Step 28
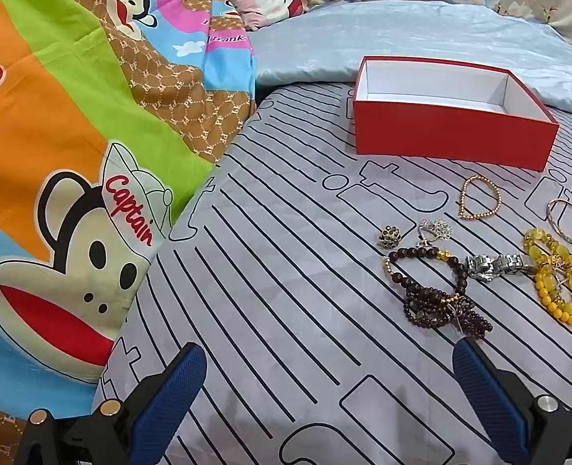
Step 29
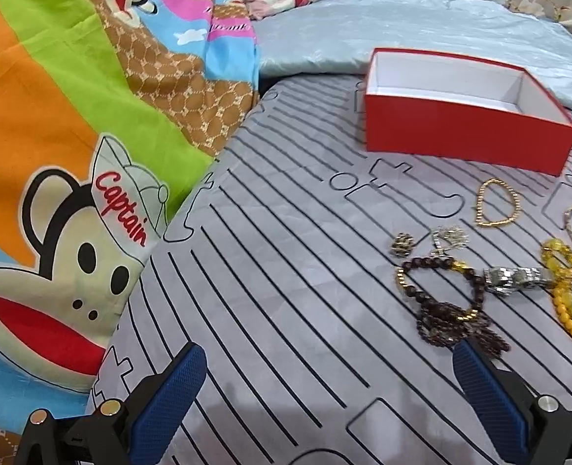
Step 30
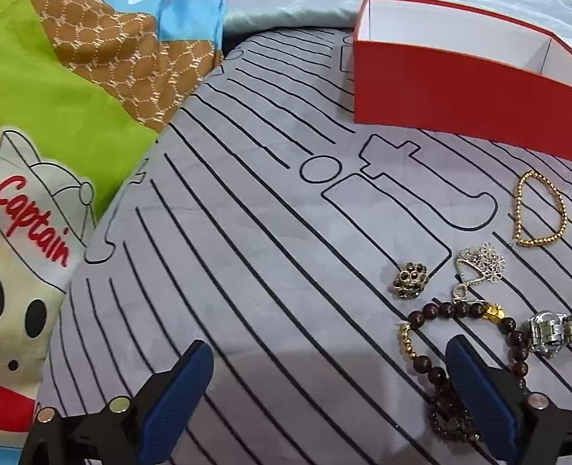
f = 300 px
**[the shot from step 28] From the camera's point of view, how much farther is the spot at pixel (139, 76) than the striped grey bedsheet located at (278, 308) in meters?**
Around 0.131 metres

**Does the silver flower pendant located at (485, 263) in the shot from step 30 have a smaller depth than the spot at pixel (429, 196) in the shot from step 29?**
Yes

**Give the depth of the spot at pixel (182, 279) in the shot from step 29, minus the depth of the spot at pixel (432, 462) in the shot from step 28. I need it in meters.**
0.113 metres

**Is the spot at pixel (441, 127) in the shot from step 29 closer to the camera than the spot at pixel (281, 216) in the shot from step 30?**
No

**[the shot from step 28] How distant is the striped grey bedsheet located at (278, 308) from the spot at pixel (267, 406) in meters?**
Around 0.073 metres

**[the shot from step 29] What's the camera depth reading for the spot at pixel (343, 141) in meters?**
Around 0.314 metres

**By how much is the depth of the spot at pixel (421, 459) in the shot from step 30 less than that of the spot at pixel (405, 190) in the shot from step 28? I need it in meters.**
0.178 metres

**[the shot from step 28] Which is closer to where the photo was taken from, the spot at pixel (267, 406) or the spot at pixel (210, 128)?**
The spot at pixel (267, 406)

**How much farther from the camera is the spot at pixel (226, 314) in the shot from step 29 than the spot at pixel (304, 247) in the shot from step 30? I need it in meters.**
0.053 metres

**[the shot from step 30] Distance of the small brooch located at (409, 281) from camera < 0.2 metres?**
Yes

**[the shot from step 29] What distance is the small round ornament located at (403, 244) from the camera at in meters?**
Around 0.205 metres

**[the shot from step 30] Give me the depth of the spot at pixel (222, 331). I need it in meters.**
Around 0.138 metres

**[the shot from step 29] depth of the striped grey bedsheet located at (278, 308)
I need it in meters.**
Around 0.204 metres

